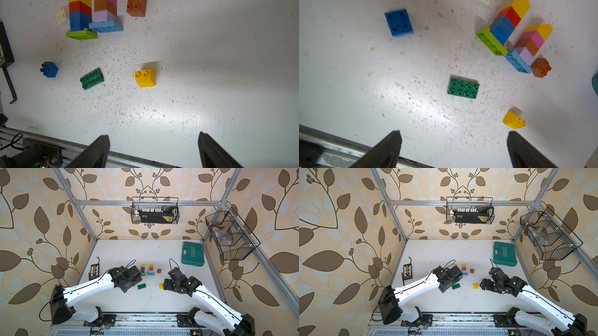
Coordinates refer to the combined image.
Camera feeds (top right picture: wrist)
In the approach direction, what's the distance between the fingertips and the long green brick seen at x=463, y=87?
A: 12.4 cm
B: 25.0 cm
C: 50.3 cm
A

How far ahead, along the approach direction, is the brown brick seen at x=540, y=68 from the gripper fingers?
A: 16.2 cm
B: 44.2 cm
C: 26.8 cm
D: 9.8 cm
A

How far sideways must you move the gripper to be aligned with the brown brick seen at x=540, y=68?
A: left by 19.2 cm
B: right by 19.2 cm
B

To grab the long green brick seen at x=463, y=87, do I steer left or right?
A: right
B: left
A

